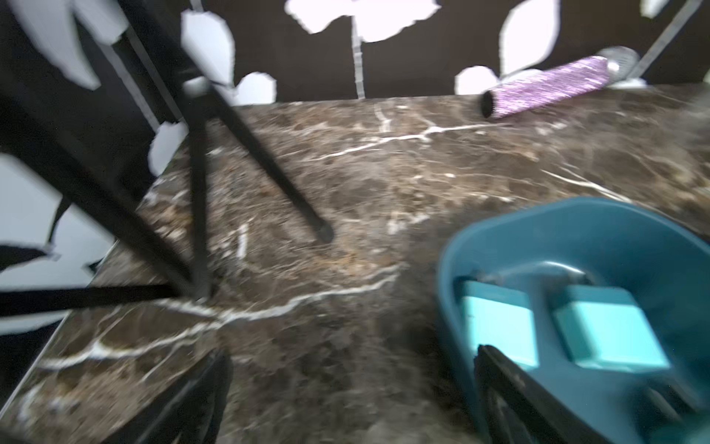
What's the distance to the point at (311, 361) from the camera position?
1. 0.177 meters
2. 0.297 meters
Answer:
1.
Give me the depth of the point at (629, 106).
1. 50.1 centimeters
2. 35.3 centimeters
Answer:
2.
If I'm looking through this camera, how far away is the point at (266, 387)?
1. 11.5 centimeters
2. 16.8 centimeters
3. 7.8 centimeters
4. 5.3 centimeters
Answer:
2.
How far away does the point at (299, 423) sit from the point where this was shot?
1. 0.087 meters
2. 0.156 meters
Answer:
2.
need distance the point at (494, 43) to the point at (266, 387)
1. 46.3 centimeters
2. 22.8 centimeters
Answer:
1.
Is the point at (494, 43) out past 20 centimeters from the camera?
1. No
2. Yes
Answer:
2.
